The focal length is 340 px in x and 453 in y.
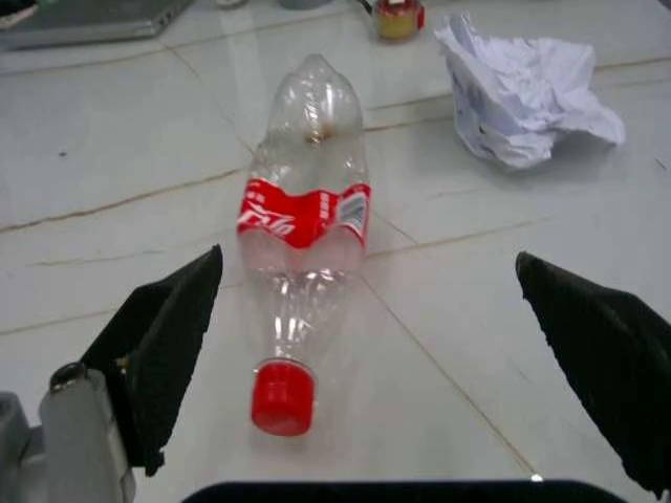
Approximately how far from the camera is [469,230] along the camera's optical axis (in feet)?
0.774

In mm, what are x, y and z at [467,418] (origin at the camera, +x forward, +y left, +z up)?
(168, -68, -62)

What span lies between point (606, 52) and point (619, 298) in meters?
0.377

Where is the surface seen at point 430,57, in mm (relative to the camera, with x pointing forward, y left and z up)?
(387, -113, 168)

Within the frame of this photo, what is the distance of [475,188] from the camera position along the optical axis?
25.9 cm

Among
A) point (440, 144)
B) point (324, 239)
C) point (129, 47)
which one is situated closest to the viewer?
point (324, 239)

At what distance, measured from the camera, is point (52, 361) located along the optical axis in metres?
0.215

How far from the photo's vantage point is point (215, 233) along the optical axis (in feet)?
0.866

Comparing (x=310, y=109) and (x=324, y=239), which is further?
(x=310, y=109)

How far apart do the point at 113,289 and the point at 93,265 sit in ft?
0.109

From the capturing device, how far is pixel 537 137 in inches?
9.50

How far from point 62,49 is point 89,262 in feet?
1.498

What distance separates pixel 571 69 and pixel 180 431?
0.345 meters

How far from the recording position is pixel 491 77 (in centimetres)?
24.3

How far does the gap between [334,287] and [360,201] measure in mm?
46

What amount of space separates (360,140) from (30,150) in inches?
14.58

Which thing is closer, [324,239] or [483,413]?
[483,413]

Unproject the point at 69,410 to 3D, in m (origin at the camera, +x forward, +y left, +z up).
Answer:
(0.062, 0.049, -0.022)

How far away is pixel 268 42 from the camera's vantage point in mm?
465

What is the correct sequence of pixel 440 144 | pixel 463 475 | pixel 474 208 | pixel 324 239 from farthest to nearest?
pixel 440 144 → pixel 474 208 → pixel 324 239 → pixel 463 475

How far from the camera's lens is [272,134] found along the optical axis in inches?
10.82

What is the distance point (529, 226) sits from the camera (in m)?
0.231

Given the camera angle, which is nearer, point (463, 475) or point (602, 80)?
point (463, 475)
